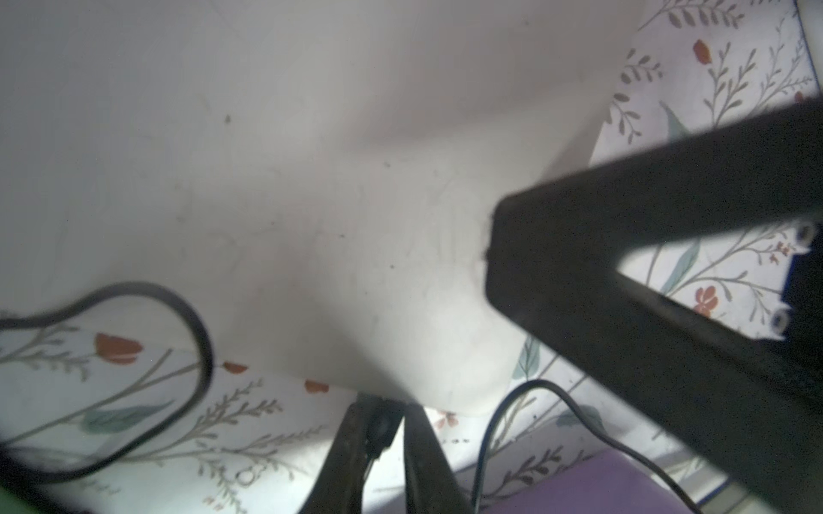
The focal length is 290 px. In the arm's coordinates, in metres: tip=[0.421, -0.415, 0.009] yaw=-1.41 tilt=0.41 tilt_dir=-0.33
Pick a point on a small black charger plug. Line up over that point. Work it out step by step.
Small black charger plug: pixel (379, 425)
Spot straight below the gripper: (392, 417)
Gap right in the picture ≈ -0.006 m
Gap up in the picture ≈ 0.003 m
Picture right, in the arm's axes = (cos(yaw), sin(yaw)) = (cos(-1.41), sin(-1.41)) = (0.160, -0.987)
Picture up, in the arm's axes = (-sin(yaw), cos(yaw)) = (0.987, 0.160)
Move = gap right × picture right + gap up × picture up = -0.006 × (0.160, -0.987) + 0.003 × (0.987, 0.160) = (0.002, 0.006) m
New position = tip + move = (0.421, -0.415) + (0.002, 0.006) = (0.423, -0.409) m
Distance to move = √(0.002² + 0.006²) = 0.006 m
Lined up already (within 0.02 m)? 0.006 < 0.02, so yes
